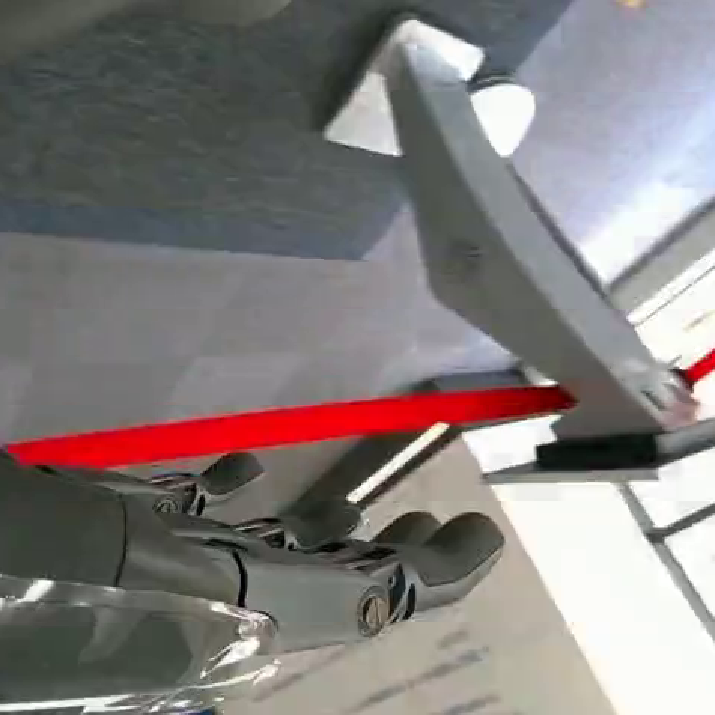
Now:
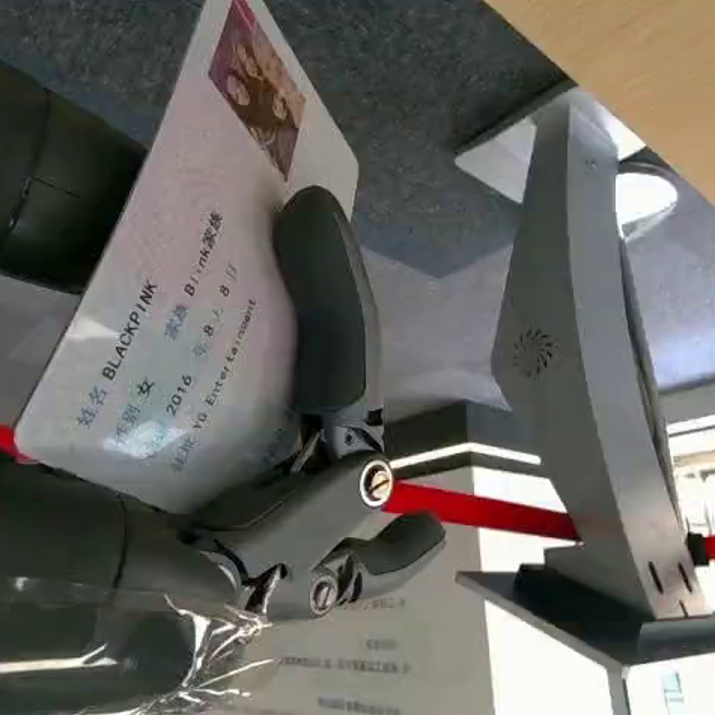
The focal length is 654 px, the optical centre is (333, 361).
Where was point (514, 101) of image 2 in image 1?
[354, 59]
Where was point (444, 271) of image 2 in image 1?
[362, 251]
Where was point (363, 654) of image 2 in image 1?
[439, 657]
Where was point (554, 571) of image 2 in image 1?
[567, 440]
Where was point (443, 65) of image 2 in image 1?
[278, 49]
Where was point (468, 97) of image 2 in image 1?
[313, 71]
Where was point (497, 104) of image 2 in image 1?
[340, 68]
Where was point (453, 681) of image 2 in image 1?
[533, 639]
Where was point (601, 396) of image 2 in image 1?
[537, 270]
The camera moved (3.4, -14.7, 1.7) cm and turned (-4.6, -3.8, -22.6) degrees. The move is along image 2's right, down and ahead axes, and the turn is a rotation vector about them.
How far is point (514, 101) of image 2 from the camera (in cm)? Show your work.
Same point in image 1: (354, 59)
Lens distortion: small
Corrected for the turn = (354, 59) rotated by (4.6, 3.8, 22.6) degrees = (529, 33)
Shift in y = 33 - 101 = -68 px
Pixels from centre = 33 - 361 = -328 px
Depth = (focal length * move down - pixels from centre * move ahead) / shift = (654 * (-14.7) - (-328) * 1.7) / (-68) = (-9613.8 - (-557.6)) / (-68) = -9056.2 / (-68) = 133.2 cm
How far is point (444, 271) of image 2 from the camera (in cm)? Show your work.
Same point in image 1: (362, 251)
Lens distortion: small
Corrected for the turn = (362, 251) rotated by (4.6, 3.8, 22.6) degrees = (457, 225)
Shift in y = 225 - 271 = -46 px
Pixels from centre = 225 - 361 = -136 px
Depth = (focal length * move down - pixels from centre * move ahead) / shift = (654 * (-14.7) - (-136) * 1.7) / (-46) = (-9613.8 - (-231.2)) / (-46) = -9382.6 / (-46) = 204.0 cm
